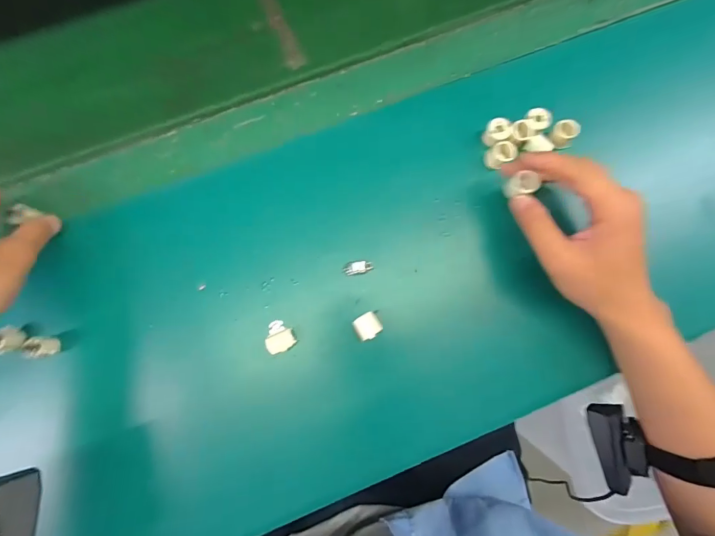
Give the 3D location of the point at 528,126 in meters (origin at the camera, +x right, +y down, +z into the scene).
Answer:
(0.154, -0.128, 0.369)

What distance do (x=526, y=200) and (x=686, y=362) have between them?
0.170 meters

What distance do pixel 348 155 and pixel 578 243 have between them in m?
0.216

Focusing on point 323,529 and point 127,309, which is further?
point 323,529

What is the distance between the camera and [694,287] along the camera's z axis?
2.382ft

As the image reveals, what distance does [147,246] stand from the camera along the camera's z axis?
0.376 m

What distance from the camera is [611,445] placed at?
13.85 inches

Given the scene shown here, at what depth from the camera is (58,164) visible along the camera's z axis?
0.364 meters

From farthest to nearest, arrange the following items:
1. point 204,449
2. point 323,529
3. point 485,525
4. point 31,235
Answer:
point 323,529 > point 204,449 > point 485,525 > point 31,235

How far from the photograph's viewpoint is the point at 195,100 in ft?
1.331

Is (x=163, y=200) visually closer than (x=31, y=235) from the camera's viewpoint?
No

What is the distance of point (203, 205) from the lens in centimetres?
38.3

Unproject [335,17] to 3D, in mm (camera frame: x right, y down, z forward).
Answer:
(-24, -274, 447)

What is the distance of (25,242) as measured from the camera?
0.941 feet

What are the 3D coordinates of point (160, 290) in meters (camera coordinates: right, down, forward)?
(-0.188, 0.022, 0.388)

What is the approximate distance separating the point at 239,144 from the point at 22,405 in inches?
12.53

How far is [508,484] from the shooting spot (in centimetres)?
48.6

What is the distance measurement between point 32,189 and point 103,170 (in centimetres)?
5.9

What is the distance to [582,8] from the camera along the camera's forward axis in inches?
16.21

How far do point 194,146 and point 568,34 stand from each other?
0.381 m

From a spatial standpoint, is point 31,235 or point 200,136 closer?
point 31,235

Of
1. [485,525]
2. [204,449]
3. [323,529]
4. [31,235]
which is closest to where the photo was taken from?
[31,235]

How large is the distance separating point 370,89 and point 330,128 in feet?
0.170
